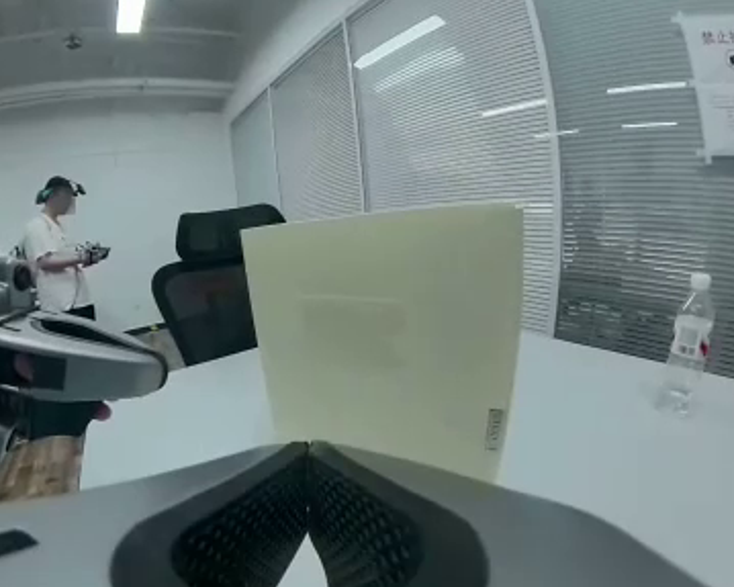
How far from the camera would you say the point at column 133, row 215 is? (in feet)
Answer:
~8.9 ft.
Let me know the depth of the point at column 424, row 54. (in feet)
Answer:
~4.4 ft.
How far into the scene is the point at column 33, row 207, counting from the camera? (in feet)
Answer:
~6.5 ft.
